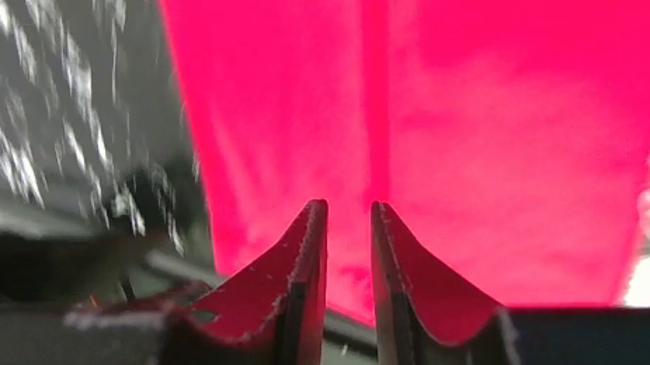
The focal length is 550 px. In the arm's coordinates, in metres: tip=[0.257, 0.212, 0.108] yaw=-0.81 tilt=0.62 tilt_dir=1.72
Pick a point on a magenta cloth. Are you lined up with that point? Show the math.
Magenta cloth: pixel (427, 2)
Going straight down, the gripper lands at: (471, 83)
Gap right in the picture: about -0.021 m
Gap up in the picture: about 0.031 m
Picture right, in the arm's axes = (cos(yaw), sin(yaw)) = (cos(-0.81), sin(-0.81)) = (0.689, -0.724)
Picture up, in the arm's axes = (-sin(yaw), cos(yaw)) = (0.724, 0.689)
Move = gap right * picture right + gap up * picture up = -0.021 * (0.689, -0.724) + 0.031 * (0.724, 0.689) = (0.008, 0.037) m
Goal = tip + move = (0.257, 0.212) + (0.008, 0.037) = (0.265, 0.249) m
Distance to move = sqrt(0.008^2 + 0.037^2) = 0.038 m
Lined up (within 0.02 m)? 0.038 >= 0.02, so no
